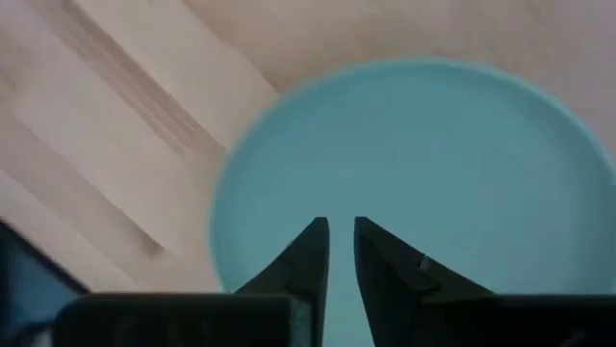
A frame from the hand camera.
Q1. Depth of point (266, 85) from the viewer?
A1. 170 mm.

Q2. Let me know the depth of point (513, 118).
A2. 147 mm.

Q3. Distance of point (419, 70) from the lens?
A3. 147 mm.

